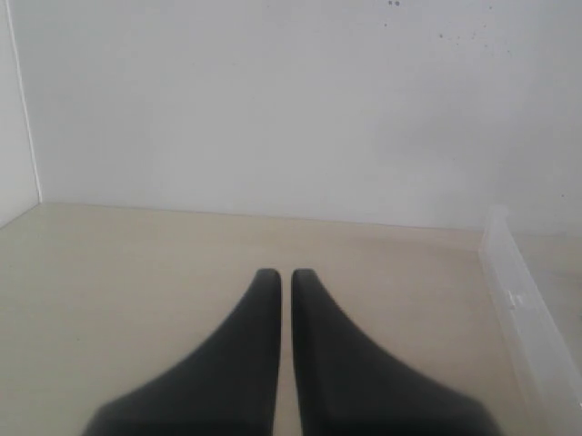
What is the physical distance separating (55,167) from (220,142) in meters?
0.27

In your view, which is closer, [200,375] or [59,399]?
[200,375]

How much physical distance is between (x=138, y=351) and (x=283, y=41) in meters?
0.39

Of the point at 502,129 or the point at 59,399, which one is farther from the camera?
the point at 502,129

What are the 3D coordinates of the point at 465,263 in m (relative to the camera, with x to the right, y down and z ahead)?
(0.223, 0.084, 0.572)

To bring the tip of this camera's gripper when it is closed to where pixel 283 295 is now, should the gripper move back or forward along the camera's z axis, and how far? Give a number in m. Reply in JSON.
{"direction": "back", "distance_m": 0.021}

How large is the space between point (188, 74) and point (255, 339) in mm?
562

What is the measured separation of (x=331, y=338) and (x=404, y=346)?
38.2cm

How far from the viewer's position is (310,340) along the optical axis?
81 millimetres

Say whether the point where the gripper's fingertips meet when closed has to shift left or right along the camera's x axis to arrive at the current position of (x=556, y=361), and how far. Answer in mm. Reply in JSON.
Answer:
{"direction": "right", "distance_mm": 233}

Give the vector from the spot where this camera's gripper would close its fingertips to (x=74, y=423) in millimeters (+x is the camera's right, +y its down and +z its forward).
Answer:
(-164, 139, 222)

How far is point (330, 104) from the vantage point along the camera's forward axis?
587mm

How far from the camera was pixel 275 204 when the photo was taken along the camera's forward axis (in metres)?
0.66

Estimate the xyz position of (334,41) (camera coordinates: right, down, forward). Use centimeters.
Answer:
(5.6, -19.4, 55.7)

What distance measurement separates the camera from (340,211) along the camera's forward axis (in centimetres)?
65.0

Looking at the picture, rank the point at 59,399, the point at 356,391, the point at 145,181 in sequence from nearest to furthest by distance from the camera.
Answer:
1. the point at 356,391
2. the point at 59,399
3. the point at 145,181

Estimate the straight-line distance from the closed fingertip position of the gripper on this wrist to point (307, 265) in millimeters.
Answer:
441

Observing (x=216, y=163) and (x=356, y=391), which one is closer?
(x=356, y=391)

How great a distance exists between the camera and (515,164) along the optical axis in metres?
0.59

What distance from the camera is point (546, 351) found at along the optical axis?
1.358 ft

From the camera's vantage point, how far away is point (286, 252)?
0.58m

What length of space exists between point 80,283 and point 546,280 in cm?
54.5

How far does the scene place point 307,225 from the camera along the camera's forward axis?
655 mm

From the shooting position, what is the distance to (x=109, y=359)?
1.322 feet

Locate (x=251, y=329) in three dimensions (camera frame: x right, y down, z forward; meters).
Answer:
(-0.007, 0.025, 0.084)

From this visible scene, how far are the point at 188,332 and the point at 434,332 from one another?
243 millimetres

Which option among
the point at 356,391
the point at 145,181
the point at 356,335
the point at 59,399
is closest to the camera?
the point at 356,391
